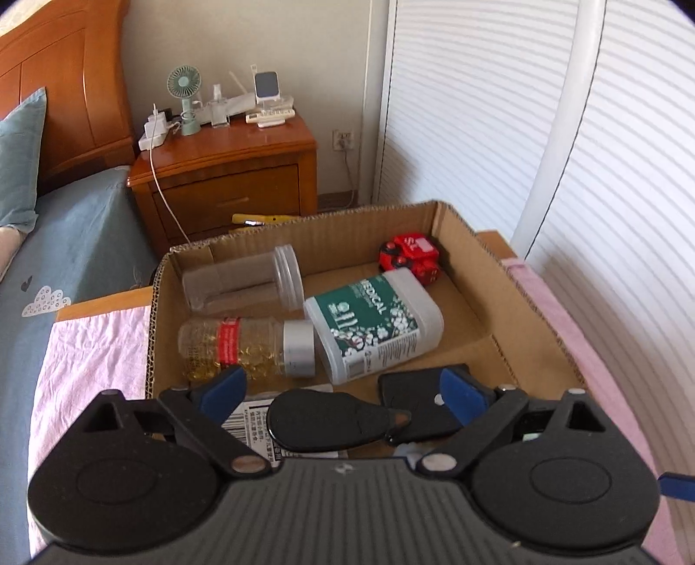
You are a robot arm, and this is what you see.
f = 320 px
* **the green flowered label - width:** 5.4 cm.
